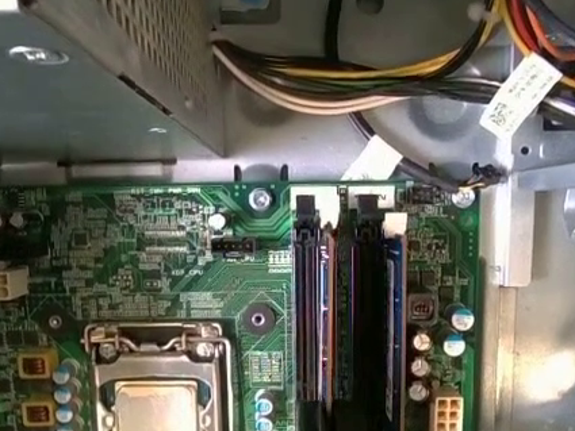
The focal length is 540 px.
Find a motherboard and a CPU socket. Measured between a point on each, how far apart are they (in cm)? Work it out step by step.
Motherboard: pixel (62, 343), depth ~ 19.7 cm
CPU socket: pixel (165, 404), depth ~ 19.5 cm
Offset in the image plane ~ 4.4 cm
Depth offset = 19.7 - 19.5 = 0.2 cm
Distance = sqrt(offset in the image plane**2 + depth offset**2) = sqrt(4.4**2 + 0.2**2) = 4.4 cm
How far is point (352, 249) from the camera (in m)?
0.18
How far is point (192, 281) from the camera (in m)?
0.19
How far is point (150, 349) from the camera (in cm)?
19.3
